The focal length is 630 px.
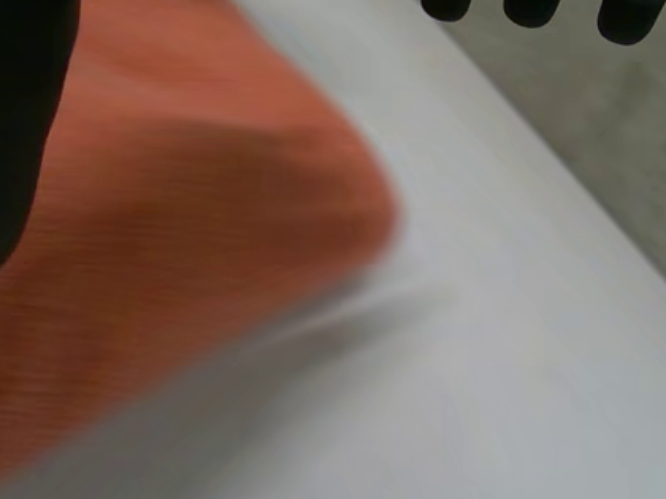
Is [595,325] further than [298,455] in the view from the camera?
Yes

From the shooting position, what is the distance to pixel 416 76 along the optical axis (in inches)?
21.83

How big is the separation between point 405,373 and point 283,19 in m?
0.29

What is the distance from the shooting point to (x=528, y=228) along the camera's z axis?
1.562 feet

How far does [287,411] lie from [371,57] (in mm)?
364

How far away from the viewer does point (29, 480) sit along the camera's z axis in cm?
16.8

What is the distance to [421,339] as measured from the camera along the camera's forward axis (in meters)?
0.30

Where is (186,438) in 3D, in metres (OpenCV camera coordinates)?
(-0.047, 0.060, 0.201)

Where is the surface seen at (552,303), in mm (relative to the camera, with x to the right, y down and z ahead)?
(146, 36, 416)

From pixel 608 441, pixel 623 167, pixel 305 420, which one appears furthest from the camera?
pixel 623 167

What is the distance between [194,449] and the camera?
0.655 ft

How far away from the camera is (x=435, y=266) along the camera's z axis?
353mm

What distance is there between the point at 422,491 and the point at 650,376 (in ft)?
0.90

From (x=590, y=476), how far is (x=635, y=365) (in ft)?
0.49

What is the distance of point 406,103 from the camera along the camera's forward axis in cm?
49.4

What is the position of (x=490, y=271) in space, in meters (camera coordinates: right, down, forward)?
(0.098, 0.014, 0.389)

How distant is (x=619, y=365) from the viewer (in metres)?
0.42

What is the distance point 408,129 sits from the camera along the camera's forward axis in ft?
1.51

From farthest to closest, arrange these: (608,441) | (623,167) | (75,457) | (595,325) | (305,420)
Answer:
(623,167) → (595,325) → (608,441) → (305,420) → (75,457)

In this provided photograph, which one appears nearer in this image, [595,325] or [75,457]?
[75,457]

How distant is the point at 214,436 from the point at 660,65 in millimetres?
586

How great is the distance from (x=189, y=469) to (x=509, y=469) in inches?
6.01

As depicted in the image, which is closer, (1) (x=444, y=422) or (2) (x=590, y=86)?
(1) (x=444, y=422)
